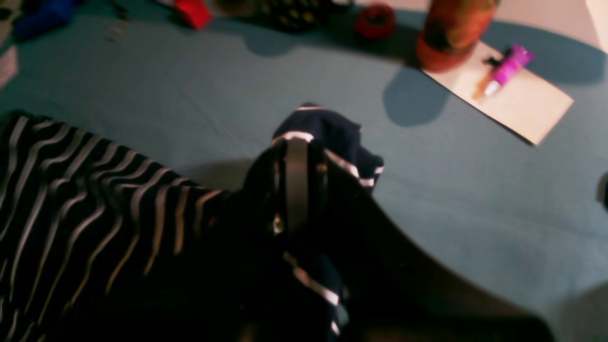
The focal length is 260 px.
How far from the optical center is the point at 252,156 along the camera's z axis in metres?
0.291

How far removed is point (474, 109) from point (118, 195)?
402mm

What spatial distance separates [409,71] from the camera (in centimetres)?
31.1

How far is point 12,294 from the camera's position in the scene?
259 millimetres

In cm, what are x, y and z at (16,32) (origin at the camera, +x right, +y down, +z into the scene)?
(-47.6, -23.0, 41.7)

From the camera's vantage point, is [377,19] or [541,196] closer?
[541,196]

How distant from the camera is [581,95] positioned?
274 mm

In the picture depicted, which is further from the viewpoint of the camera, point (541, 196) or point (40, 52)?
point (40, 52)

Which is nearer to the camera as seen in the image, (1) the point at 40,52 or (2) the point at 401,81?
(2) the point at 401,81

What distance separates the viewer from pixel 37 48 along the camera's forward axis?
0.400m

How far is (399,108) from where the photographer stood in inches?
11.61

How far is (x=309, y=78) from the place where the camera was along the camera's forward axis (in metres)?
0.324

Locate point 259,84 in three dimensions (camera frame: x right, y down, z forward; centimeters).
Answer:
(-5.8, -11.0, 33.0)

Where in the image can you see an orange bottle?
(451, 29)

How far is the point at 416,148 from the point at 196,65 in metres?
0.302

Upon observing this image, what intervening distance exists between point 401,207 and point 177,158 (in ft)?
0.823

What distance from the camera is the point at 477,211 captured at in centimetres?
24.4

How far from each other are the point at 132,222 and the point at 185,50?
243mm
